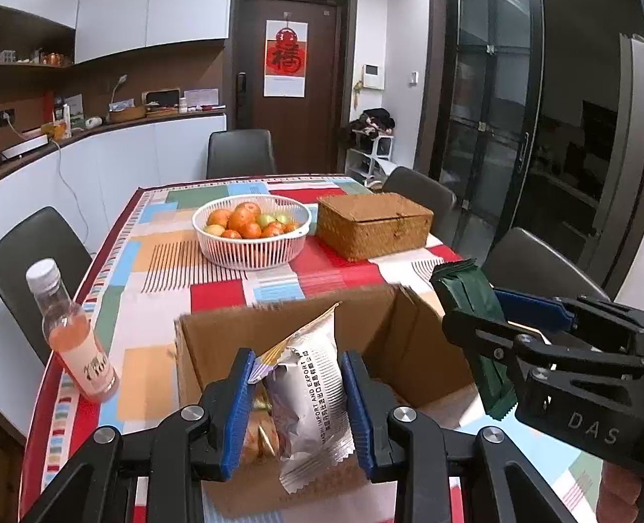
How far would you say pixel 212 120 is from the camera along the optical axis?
167.2cm

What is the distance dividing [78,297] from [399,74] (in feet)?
7.76

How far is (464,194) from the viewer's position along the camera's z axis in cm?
173.9

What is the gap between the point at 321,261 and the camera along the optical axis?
24.66 inches

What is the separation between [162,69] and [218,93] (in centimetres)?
46.6

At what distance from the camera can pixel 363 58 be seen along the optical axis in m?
2.01

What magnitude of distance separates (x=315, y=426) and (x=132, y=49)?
209.3 centimetres

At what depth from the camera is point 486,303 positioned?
6.81 inches

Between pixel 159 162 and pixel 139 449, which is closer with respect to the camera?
pixel 139 449

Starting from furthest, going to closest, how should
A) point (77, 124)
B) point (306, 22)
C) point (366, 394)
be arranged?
point (306, 22) → point (77, 124) → point (366, 394)

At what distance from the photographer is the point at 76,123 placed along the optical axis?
53.84 inches

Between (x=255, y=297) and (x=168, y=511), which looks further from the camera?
(x=255, y=297)

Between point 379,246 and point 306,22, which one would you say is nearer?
point 379,246

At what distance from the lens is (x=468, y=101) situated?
1.51m

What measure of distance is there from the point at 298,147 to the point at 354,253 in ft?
6.73

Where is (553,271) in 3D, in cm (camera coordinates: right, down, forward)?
(56.0, 1.2, 57.3)

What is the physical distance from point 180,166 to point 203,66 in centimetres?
76.6

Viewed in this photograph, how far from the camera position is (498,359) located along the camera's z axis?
113 mm

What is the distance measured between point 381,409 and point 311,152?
259.1 centimetres

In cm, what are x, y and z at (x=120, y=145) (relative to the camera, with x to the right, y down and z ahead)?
(-124.7, -76.6, 150.2)

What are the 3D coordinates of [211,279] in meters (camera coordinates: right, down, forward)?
(-0.205, 0.033, 0.534)

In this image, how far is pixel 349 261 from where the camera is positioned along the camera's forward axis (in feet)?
2.09

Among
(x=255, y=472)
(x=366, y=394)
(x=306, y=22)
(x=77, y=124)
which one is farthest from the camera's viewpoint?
(x=306, y=22)
